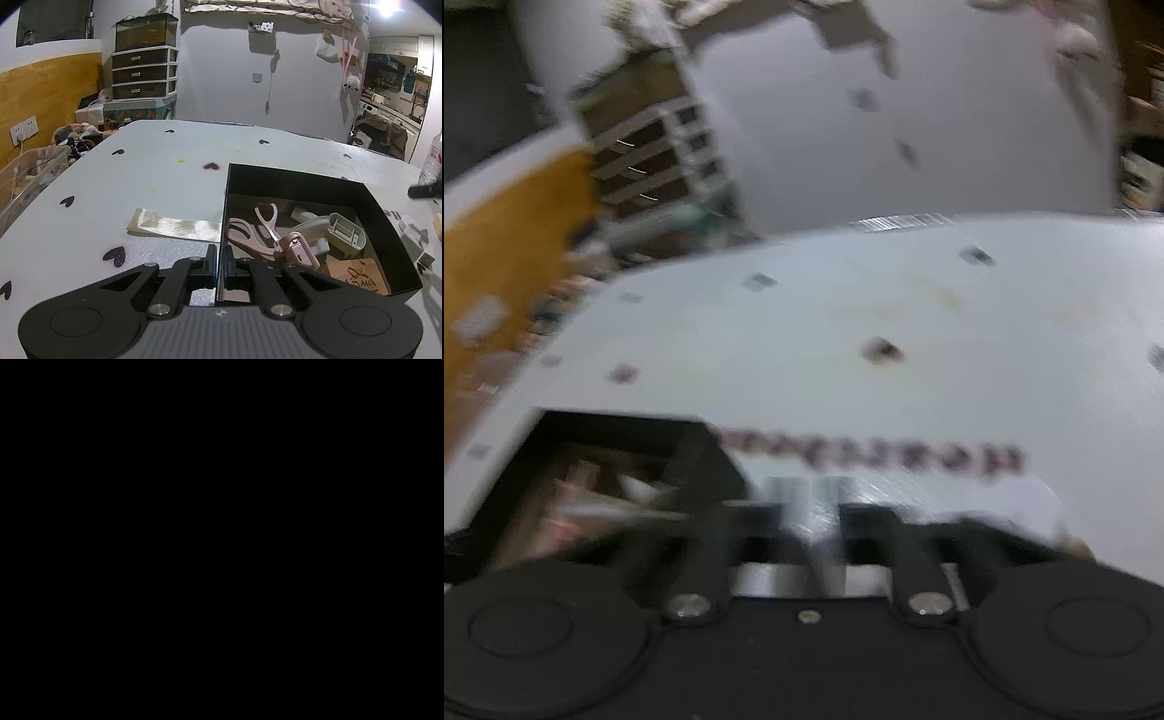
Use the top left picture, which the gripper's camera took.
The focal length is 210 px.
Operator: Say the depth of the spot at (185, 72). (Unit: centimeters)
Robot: About 102.7 centimeters.
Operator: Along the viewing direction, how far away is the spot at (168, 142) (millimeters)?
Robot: It's about 463 millimeters away.
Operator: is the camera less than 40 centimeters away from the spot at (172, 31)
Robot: No
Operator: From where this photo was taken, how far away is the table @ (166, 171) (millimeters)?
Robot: The table @ (166, 171) sits about 356 millimeters away.
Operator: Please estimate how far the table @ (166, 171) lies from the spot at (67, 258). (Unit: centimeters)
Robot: I'd say 22.4 centimeters.
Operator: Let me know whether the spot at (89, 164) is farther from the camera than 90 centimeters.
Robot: No
